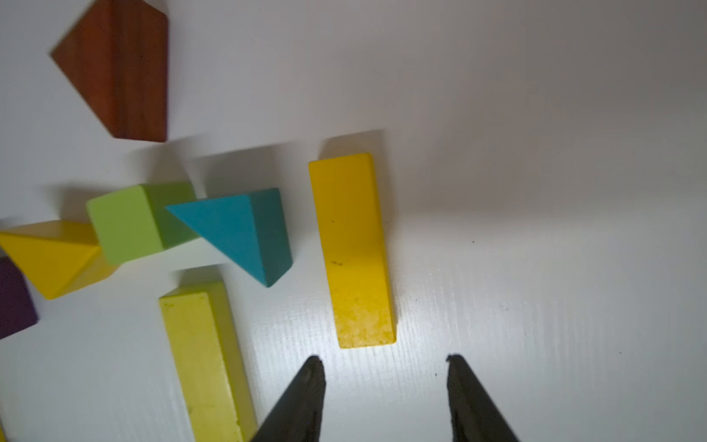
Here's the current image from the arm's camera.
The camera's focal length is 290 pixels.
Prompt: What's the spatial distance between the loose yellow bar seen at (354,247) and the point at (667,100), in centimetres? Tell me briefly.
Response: Straight line: 17.0 cm.

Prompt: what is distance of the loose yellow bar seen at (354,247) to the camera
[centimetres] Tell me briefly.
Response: 14.5 cm.

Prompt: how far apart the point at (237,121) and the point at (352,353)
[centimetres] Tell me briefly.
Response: 13.7 cm or so.

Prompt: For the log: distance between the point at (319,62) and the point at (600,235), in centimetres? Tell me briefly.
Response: Straight line: 17.0 cm.

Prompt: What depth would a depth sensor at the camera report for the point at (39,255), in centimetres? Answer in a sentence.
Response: The depth is 15.8 cm.

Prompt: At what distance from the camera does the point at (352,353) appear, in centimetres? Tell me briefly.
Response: Around 17.2 cm.

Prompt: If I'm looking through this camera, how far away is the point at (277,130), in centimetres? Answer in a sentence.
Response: I'd estimate 15.7 cm.

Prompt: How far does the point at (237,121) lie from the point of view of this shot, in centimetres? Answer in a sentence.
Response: The point at (237,121) sits about 15.9 cm away.

